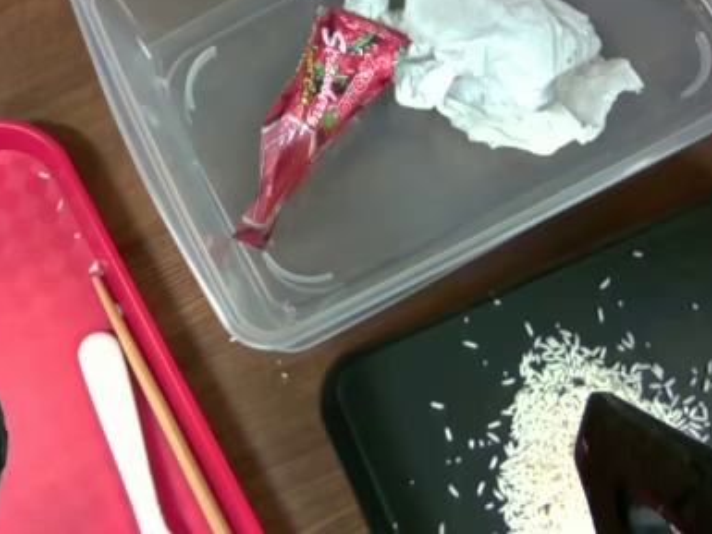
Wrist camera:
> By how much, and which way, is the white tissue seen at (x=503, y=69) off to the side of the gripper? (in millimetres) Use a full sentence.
To line the gripper up with the white tissue seen at (x=503, y=69), it needs to move 97 millimetres right.
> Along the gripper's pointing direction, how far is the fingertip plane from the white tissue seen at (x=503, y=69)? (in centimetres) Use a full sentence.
Projected onto the approach axis, the distance from the fingertips to the white tissue seen at (x=503, y=69) comes to 20.4 centimetres.
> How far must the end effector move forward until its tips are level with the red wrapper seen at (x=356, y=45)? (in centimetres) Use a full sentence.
Only counting the approach direction, the red wrapper seen at (x=356, y=45) is forward of the fingertip plane by 25.0 centimetres.
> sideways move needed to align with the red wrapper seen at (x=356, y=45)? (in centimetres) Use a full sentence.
The left-right offset of the red wrapper seen at (x=356, y=45) with respect to the end effector is 3.3 centimetres right.
